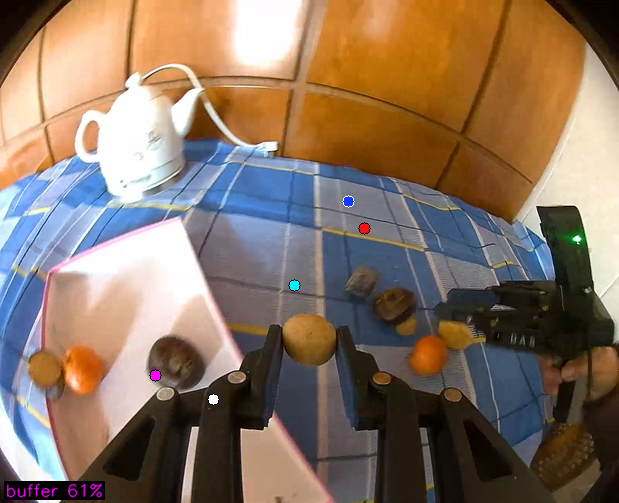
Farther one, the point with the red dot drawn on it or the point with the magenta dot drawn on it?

Of the pair the point with the red dot drawn on it and the point with the magenta dot drawn on it, the one farther out is the point with the red dot drawn on it.

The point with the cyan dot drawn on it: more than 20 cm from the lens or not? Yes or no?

yes

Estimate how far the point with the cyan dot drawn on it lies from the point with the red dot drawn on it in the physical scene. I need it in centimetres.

The point with the red dot drawn on it and the point with the cyan dot drawn on it are 15.4 cm apart.

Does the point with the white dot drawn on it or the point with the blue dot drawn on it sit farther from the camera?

Between the point with the white dot drawn on it and the point with the blue dot drawn on it, the more distant from the lens is the point with the blue dot drawn on it.

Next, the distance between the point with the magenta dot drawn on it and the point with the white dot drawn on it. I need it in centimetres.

The point with the magenta dot drawn on it and the point with the white dot drawn on it are 11.5 cm apart.

